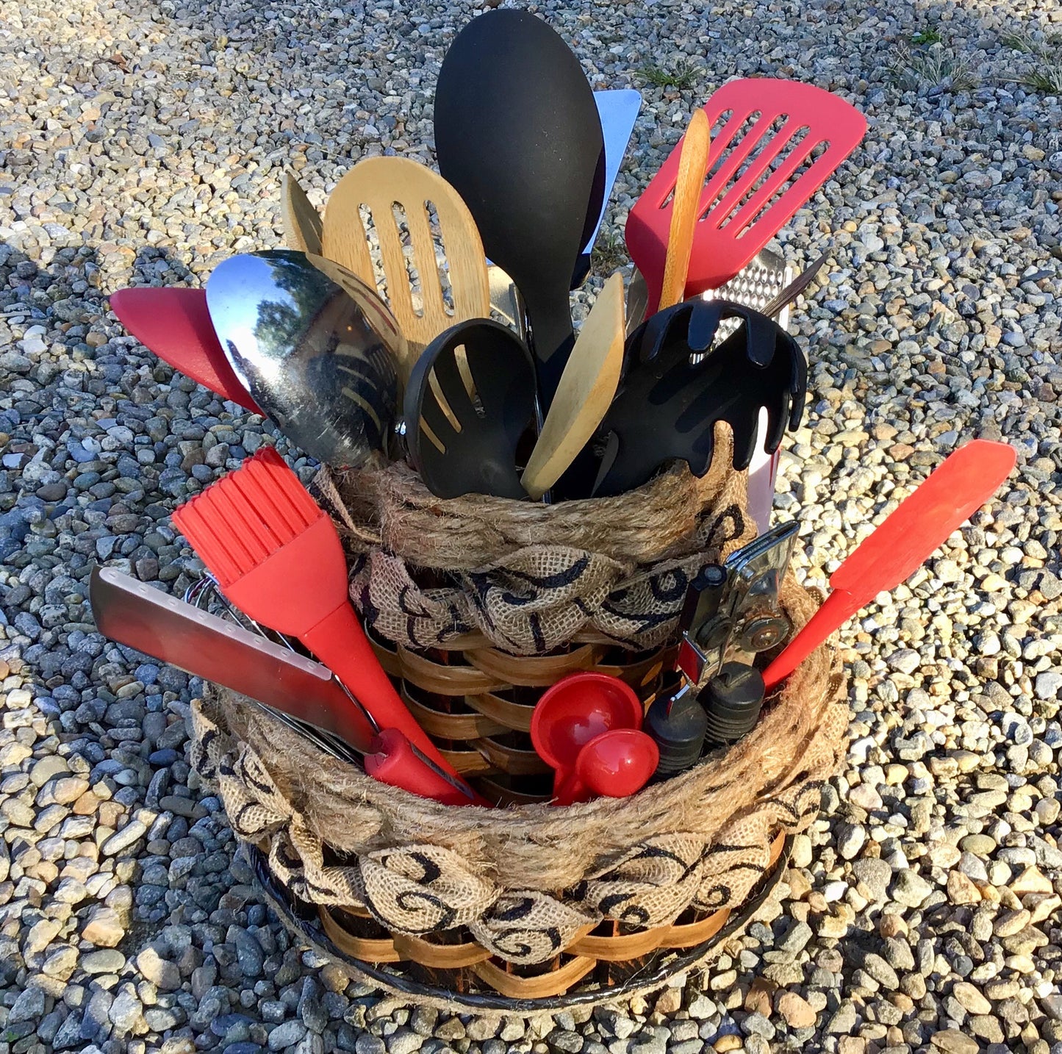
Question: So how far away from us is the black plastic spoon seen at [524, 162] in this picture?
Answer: 61.0 centimetres

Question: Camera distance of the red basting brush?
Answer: 61.1 centimetres

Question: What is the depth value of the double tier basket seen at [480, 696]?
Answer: 66.3 centimetres

